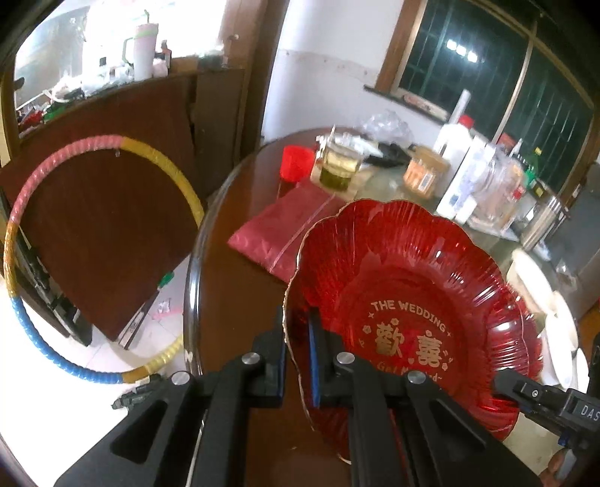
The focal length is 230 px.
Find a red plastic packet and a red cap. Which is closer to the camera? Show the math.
Red plastic packet: at (285, 229), depth ~ 25.2 cm
Red cap: at (298, 165), depth ~ 33.9 cm
Depths: 25.2 < 33.9
Closer to the camera: red plastic packet
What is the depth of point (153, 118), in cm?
65.5
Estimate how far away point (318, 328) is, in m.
0.10
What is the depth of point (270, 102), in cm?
151.1
